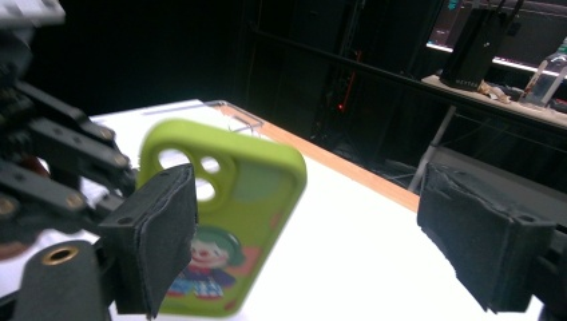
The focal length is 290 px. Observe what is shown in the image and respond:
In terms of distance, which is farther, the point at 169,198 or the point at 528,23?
the point at 528,23

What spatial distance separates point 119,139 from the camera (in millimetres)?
443

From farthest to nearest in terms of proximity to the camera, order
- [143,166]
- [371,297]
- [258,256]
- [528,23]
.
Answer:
[528,23] > [371,297] > [258,256] > [143,166]

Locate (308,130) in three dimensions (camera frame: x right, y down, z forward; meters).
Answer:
(0.147, -0.173, 1.693)

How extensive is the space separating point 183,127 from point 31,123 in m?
0.088

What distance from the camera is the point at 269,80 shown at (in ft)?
5.535

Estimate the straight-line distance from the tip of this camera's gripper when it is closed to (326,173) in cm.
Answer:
38.8

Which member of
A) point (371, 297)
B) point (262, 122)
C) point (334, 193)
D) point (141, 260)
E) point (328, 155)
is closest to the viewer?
point (141, 260)

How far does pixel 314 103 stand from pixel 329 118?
1.296ft

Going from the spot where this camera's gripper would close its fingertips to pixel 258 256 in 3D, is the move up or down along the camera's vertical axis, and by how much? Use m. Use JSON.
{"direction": "down", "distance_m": 0.050}

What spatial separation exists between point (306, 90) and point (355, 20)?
1.508 ft

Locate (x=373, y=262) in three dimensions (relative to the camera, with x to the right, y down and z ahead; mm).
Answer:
(105, 118, 334)

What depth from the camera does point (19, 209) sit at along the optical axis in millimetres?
118

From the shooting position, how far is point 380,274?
320mm

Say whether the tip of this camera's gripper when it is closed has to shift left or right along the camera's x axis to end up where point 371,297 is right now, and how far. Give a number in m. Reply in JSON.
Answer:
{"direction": "right", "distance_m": 0.080}

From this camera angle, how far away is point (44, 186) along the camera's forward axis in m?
0.124

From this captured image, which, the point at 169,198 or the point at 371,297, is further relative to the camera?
the point at 371,297

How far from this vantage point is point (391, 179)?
191.7 cm

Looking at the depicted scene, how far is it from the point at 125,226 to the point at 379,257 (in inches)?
13.27

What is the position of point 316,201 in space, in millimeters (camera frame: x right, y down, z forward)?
(48, 59, 416)

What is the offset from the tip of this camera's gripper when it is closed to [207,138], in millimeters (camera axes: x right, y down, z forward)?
(-41, -16, 14)

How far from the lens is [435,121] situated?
68.40 inches

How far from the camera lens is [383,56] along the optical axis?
64.37 inches

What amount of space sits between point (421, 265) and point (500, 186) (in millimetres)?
1494

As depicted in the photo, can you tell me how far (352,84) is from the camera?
6.560ft

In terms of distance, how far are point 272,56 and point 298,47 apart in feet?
1.502

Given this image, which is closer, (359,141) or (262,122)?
(262,122)
